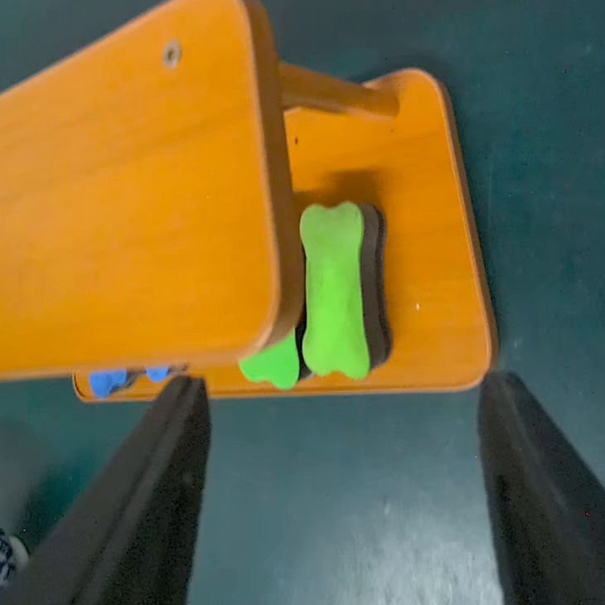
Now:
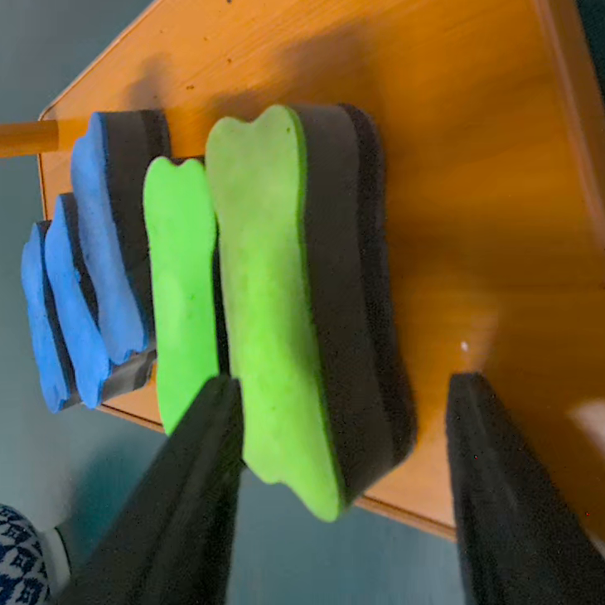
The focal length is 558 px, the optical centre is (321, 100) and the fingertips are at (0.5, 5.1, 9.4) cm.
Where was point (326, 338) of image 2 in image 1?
[365, 305]
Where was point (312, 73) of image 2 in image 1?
[346, 188]
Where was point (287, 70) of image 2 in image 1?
[331, 184]
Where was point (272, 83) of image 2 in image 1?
[323, 188]
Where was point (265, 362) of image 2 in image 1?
[329, 314]
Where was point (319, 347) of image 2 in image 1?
[363, 308]
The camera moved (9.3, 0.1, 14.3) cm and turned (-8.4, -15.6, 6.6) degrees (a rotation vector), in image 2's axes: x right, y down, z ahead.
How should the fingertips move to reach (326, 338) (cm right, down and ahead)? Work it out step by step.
In image 1: (365, 305)
Lens distortion: small
Corrected for the turn = (365, 305) rotated by (8.4, 15.6, -6.6) degrees = (540, 211)
Parallax in x = 540 − 326 = 214 px
Pixels from centre = 540 − 321 = 219 px
Depth = (focal length × move right − pixels from centre × move ahead) / parallax = (558 × 9.3 − 219 × 14.3) / 214 = (5189.4 − 3131.7) / 214 = 2057.7 / 214 = 9.6 cm
Right of the camera ≈ 0.1 cm
Down from the camera ≈ 3.8 cm
From the fingertips = (right, down, depth) − fingertips = (0.1, 3.8, 9.6) − (0.5, 5.1, 9.4) = (-0.4, -1.3, 0.2) cm
Would closing now pinch that exact spot? maybe
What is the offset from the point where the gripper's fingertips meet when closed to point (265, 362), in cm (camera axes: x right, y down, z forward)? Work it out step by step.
In image 1: (329, 314)
Lens distortion: small
Corrected for the turn = (329, 314) rotated by (8.4, 15.6, -6.6) degrees = (502, 221)
Parallax in x = 502 − 265 = 237 px
Pixels from centre = 502 − 321 = 181 px
Depth = (focal length × move right − pixels from centre × move ahead) / parallax = (558 × 9.3 − 181 × 14.3) / 237 = (5189.4 − 2588.3) / 237 = 2601.1 / 237 = 11.0 cm
Right of the camera ≈ -1.1 cm
Down from the camera ≈ 4.8 cm
From the fingertips = (right, down, depth) − fingertips = (-1.1, 4.8, 11.0) − (0.5, 5.1, 9.4) = (-1.6, -0.3, 1.6) cm
Would closing now pinch that exact spot? no
